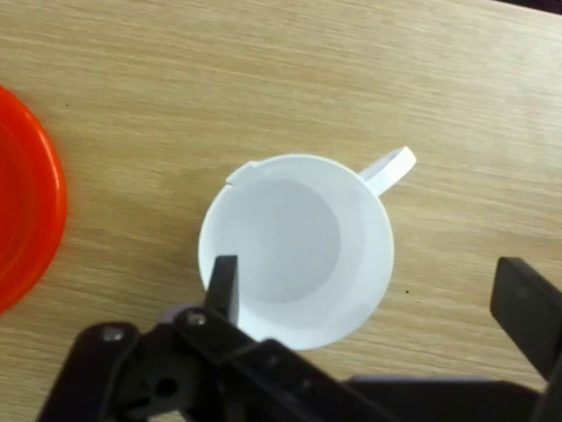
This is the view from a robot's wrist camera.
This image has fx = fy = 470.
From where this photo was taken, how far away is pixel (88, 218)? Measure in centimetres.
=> About 25.4 centimetres
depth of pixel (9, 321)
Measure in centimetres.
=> About 25.1 centimetres
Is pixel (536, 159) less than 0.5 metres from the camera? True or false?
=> True
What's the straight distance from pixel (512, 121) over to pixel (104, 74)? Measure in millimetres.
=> About 231 millimetres
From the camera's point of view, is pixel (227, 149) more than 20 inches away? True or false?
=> False
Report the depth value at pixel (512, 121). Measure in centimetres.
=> About 27.3 centimetres
